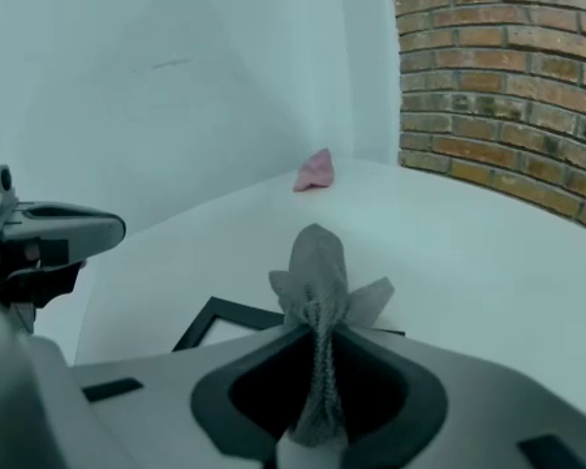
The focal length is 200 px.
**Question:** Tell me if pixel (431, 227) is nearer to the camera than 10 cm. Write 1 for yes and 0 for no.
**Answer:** 0

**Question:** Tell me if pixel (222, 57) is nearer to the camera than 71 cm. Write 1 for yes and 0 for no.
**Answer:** 1

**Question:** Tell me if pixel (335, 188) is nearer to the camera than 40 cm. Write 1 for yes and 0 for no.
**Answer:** 1

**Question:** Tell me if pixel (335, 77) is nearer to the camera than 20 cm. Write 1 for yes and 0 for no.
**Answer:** 0

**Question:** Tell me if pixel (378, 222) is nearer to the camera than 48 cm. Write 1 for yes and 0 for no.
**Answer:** 1

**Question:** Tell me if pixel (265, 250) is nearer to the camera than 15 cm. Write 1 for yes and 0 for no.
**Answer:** 0

